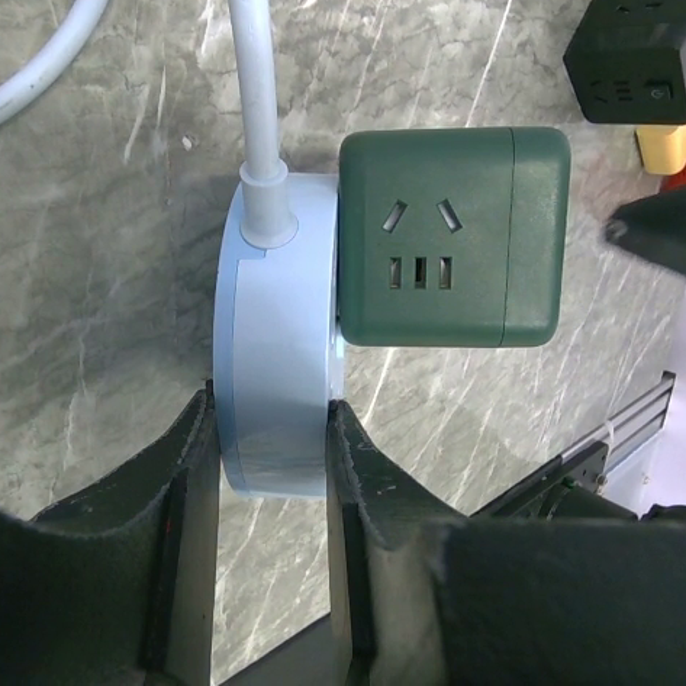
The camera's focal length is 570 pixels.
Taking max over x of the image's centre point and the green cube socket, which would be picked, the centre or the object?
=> the object
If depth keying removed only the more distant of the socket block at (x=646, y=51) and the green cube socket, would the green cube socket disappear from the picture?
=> no
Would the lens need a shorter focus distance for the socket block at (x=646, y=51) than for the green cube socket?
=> no
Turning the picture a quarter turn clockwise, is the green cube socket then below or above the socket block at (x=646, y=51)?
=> above
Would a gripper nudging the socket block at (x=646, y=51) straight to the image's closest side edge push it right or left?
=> right
